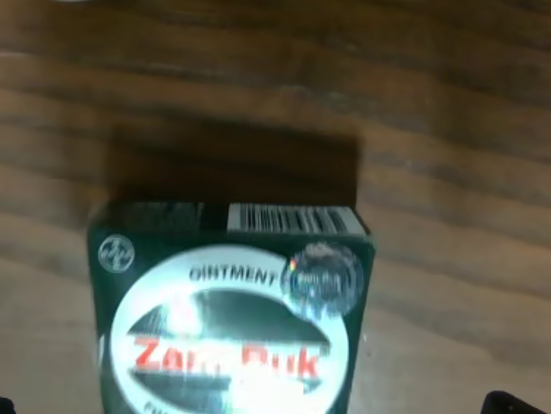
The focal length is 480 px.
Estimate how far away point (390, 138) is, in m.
0.116
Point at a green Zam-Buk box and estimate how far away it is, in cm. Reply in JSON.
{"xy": [230, 281], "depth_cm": 10.4}
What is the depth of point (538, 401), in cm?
14.4
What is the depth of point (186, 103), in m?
0.115
